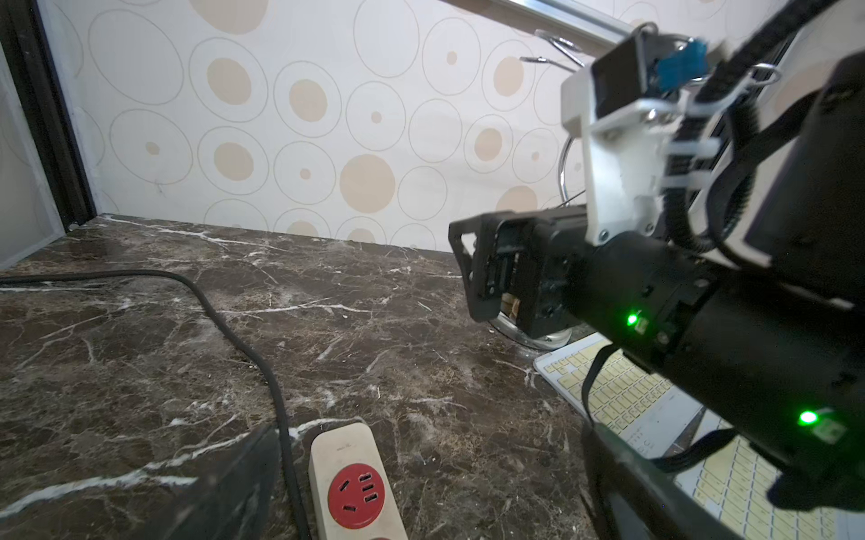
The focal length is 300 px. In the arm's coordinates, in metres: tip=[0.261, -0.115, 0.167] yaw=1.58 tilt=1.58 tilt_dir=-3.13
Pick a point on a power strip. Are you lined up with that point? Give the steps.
Power strip: pixel (357, 485)
Spot straight below the gripper: below the picture
Error right in the picture ≈ -0.017 m
Error up in the picture ≈ 0.058 m
Picture right, in the arm's axes = (cos(yaw), sin(yaw)) = (cos(1.58), sin(1.58)) = (-0.009, 1.000)
Picture up, in the arm's axes = (-sin(yaw), cos(yaw)) = (-1.000, -0.009)
Move = error right × picture right + error up × picture up = -0.017 × (-0.009, 1.000) + 0.058 × (-1.000, -0.009) = (-0.058, -0.018) m
Target = tip + move = (0.261, -0.115) + (-0.058, -0.018) = (0.203, -0.133) m
Length of the move = √((-0.058)² + (-0.018)²) = 0.061 m
Lined up (within 0.02 m)? 0.061 ≥ 0.02, so no
